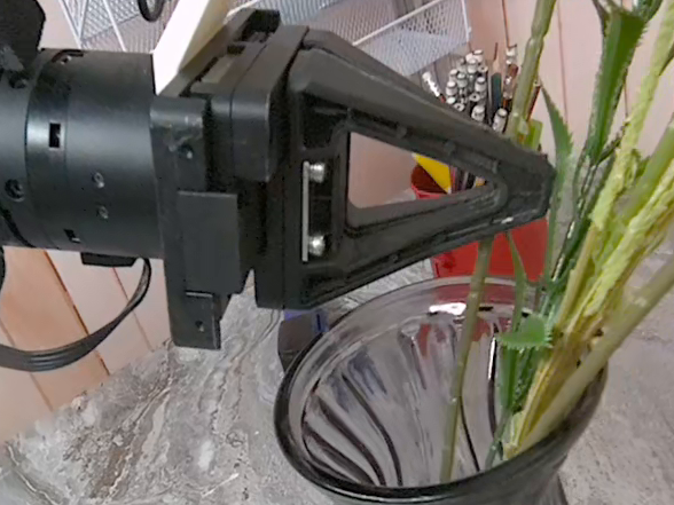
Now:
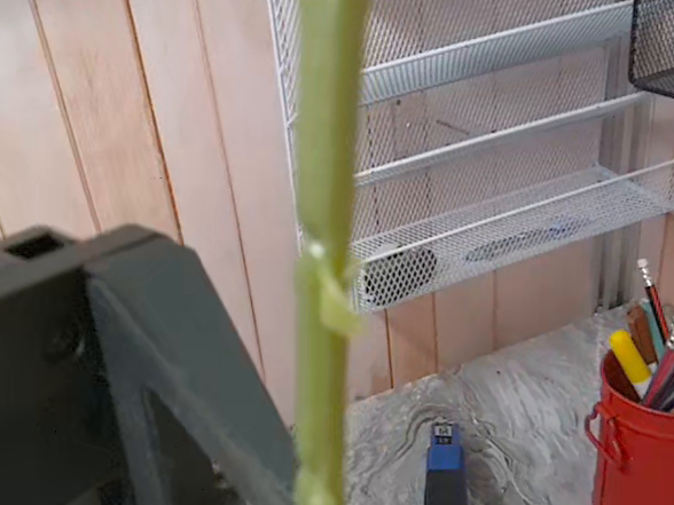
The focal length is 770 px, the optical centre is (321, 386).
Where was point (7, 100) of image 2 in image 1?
out of view
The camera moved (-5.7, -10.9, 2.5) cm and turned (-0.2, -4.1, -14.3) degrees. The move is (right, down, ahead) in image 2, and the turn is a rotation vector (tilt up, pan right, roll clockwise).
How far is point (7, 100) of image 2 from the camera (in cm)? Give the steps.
Match in image 1: out of view, so can't triangulate
Estimated depth ≈ 57.9 cm
